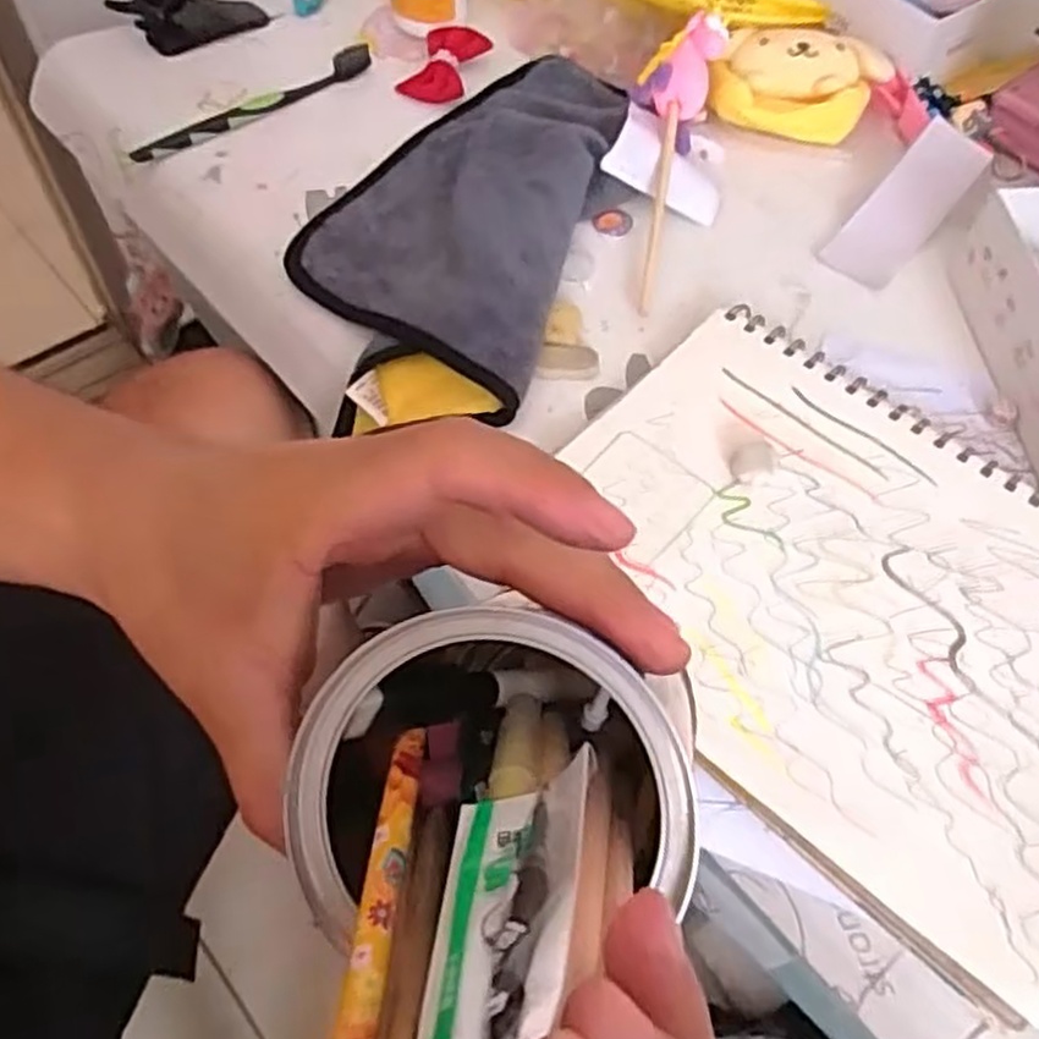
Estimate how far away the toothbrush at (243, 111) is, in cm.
56.1
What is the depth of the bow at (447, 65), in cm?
59.1
